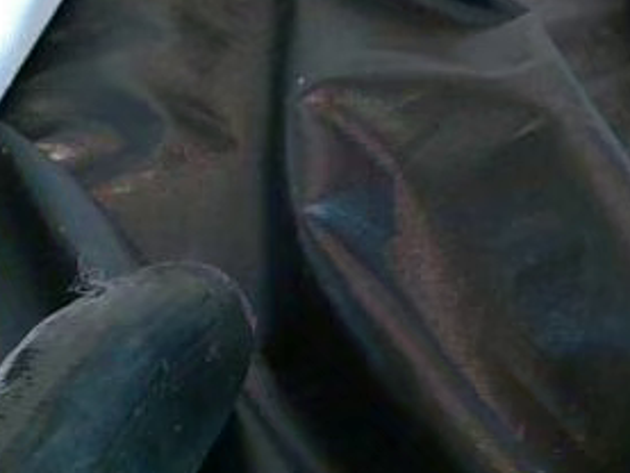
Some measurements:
### For point (x=19, y=203) and point (x=242, y=324), how much farther from the camera is the first? Reply in plain English.
I'd say 4.2 centimeters.

### Tell me: point (x=501, y=162) or point (x=167, y=60), which is nearer the camera? Reply in plain English.
Point (x=501, y=162) is closer.

### For this image, determine the depth of point (x=233, y=80). Reply in plain English.
Point (x=233, y=80) sits about 18.2 centimeters away.

### What's the z-distance of point (x=299, y=46) from the camera? Reply in plain English.
Looks like 18.7 centimeters.

### please estimate depth for point (x=551, y=105)
Reply in plain English.
It's about 16.3 centimeters away.

